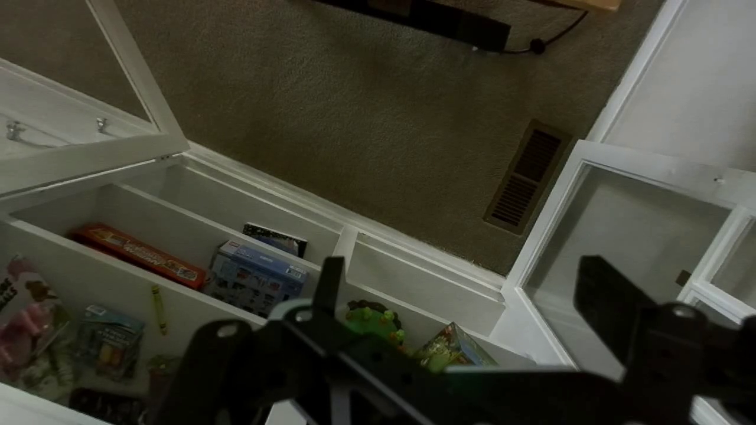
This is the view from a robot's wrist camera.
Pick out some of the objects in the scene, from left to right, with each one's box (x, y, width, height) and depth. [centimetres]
pink toy package: [0, 254, 70, 126]; 67.6 cm
red board game box: [71, 223, 135, 67]; 94.6 cm
blue box: [74, 305, 71, 76]; 68.9 cm
blue box: [203, 241, 105, 77]; 92.3 cm
green toy: [345, 300, 60, 51]; 94.4 cm
brown floor vent: [484, 120, 88, 114]; 124.2 cm

